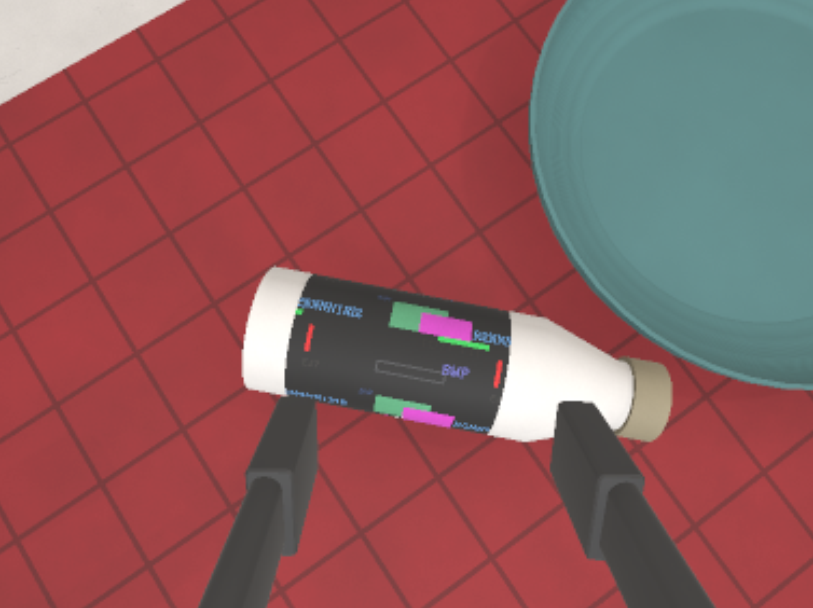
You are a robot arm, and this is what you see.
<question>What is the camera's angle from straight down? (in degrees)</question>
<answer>10°.</answer>
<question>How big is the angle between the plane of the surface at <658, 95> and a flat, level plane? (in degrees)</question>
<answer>0°.</answer>
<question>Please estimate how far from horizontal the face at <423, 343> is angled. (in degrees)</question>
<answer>7°.</answer>
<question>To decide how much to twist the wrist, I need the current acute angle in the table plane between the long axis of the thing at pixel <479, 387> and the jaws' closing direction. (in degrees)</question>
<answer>10°.</answer>
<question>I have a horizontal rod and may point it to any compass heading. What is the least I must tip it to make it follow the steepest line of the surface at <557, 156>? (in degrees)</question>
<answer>27°.</answer>
